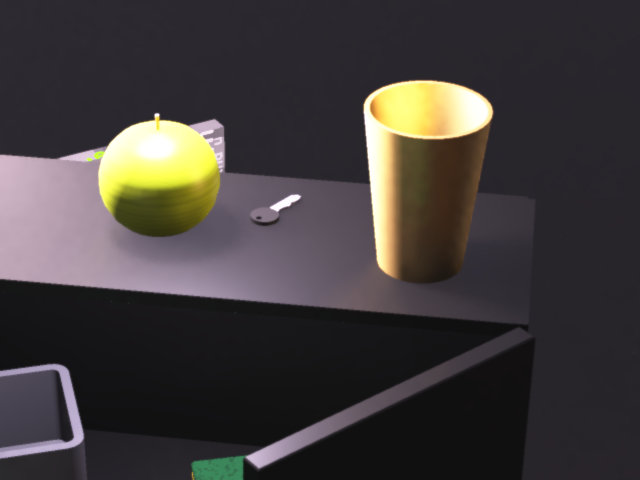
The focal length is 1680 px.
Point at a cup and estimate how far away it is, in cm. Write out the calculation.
Position in the image: (424, 175)
Endpoints: (395, 277), (434, 81)
Apparent size = sqrt((434 - 395)^2 + (277 - 81)^2) = 200 px
True size ≈ 12.3 cm
Depth = focal length * true size / apparent size = 1680 * 12.3 / 200 = 103.3 cm
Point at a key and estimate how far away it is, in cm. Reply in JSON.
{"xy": [272, 212], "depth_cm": 110.3}
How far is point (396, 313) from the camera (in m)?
1.008
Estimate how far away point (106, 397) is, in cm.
126.4
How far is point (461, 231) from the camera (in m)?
1.026
